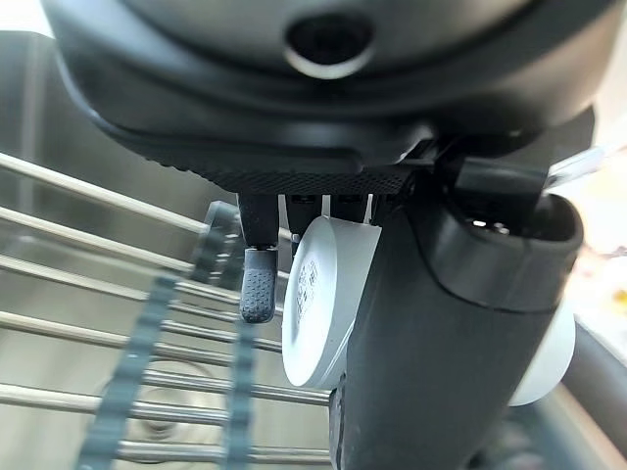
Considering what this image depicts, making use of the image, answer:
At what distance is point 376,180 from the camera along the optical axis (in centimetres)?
8.1

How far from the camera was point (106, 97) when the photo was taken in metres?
0.051

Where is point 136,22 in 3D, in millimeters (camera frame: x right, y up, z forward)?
(-28, 32, 43)

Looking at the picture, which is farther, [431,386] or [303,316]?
[303,316]

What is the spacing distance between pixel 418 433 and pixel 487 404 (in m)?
0.018

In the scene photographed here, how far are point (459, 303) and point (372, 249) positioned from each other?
4.3 centimetres

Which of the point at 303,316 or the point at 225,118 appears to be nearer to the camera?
the point at 225,118

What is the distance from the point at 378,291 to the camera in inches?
2.76

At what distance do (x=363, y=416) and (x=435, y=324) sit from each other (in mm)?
36

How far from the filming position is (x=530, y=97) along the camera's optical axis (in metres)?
0.047

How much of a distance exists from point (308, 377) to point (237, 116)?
8.6cm

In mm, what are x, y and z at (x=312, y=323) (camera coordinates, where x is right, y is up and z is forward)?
(-6, -28, 107)

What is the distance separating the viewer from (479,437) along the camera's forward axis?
71 mm

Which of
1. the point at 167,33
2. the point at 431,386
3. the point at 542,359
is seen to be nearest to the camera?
the point at 167,33

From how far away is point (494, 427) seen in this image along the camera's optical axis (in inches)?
2.81

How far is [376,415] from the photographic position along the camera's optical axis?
0.246 feet

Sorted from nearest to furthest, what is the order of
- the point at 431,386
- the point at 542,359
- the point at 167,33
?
the point at 167,33 → the point at 431,386 → the point at 542,359

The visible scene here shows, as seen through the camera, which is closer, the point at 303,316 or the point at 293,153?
the point at 293,153

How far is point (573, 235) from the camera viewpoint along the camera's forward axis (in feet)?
0.176

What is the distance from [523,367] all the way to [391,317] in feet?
0.093

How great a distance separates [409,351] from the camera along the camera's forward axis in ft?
0.212

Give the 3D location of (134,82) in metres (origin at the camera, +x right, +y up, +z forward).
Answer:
(-0.032, 0.027, 0.049)

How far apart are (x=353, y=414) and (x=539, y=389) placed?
0.079m
